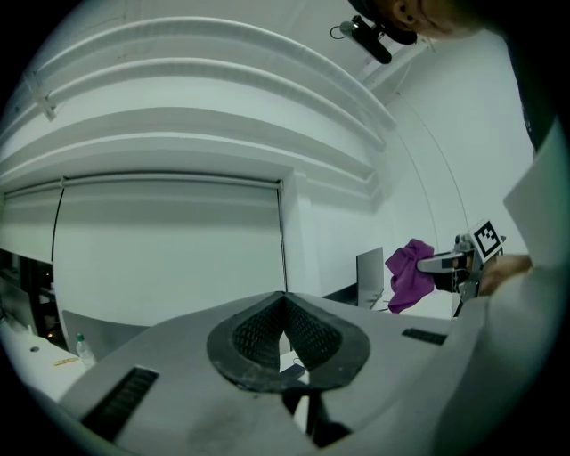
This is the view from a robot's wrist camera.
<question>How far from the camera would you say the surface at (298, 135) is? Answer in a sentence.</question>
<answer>Measured from the camera, the surface at (298, 135) is 79.9cm away.</answer>
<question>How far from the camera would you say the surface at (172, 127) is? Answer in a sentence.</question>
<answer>Measured from the camera, the surface at (172, 127) is 52.4cm away.</answer>
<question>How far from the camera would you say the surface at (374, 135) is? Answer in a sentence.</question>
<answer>Measured from the camera, the surface at (374, 135) is 79.2cm away.</answer>
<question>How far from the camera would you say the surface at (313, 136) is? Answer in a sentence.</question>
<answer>Measured from the camera, the surface at (313, 136) is 84.1cm away.</answer>
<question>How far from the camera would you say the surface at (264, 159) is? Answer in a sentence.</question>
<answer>Measured from the camera, the surface at (264, 159) is 74.1cm away.</answer>
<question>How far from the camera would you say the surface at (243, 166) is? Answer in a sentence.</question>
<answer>Measured from the camera, the surface at (243, 166) is 75.2cm away.</answer>
